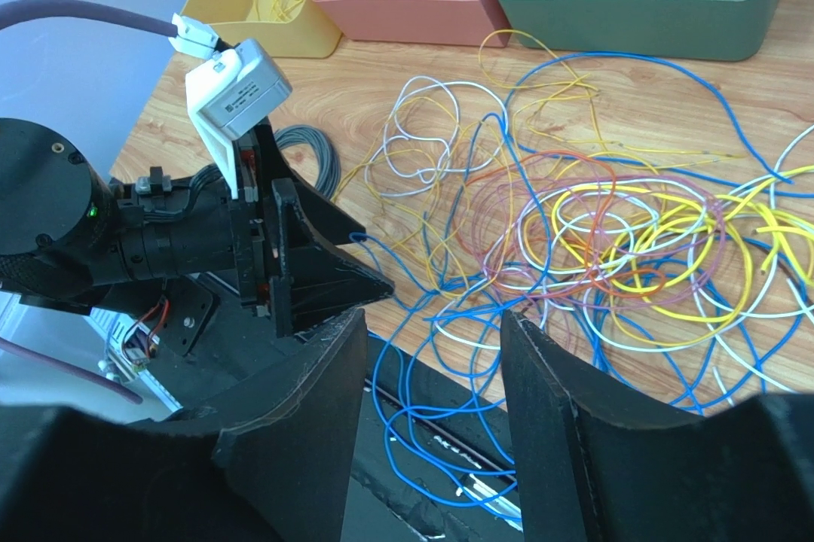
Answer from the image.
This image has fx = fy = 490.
Carrying the green tray at column 682, row 28 to the yellow tray at column 293, row 28 means a horizontal move to the left in the frame.
depth from camera, the green tray at column 682, row 28 vs the yellow tray at column 293, row 28: closer
